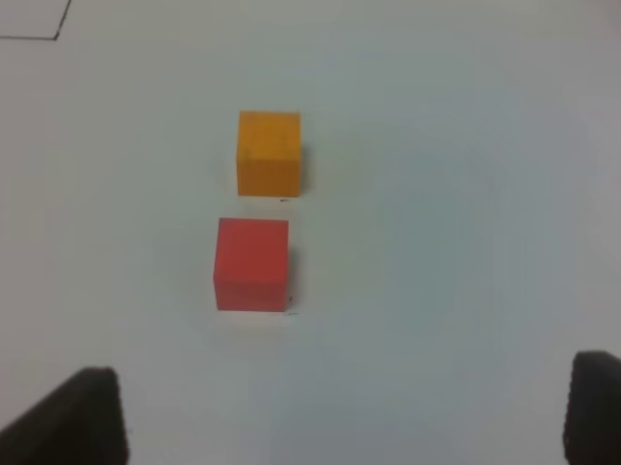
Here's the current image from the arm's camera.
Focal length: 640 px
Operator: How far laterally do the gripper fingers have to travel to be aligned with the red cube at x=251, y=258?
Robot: 3.4cm left
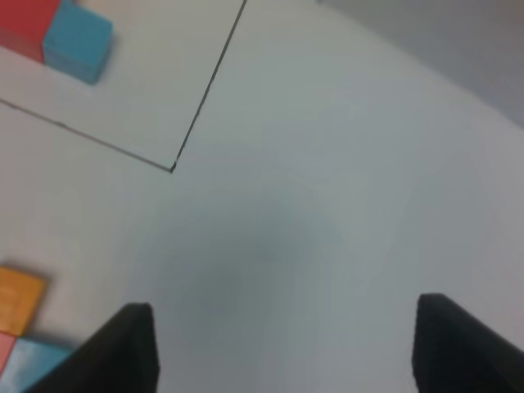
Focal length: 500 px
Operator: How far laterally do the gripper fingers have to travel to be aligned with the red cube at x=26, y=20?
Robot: 17.6cm left
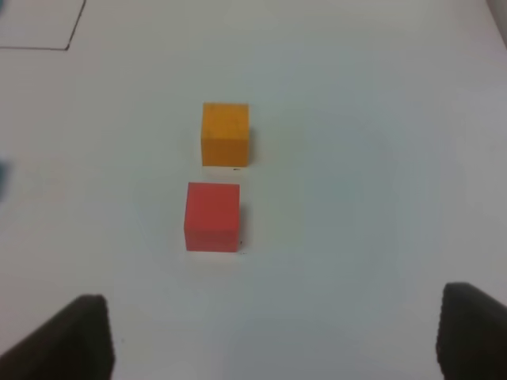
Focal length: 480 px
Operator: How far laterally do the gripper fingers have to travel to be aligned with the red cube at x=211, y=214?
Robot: 2.8cm left
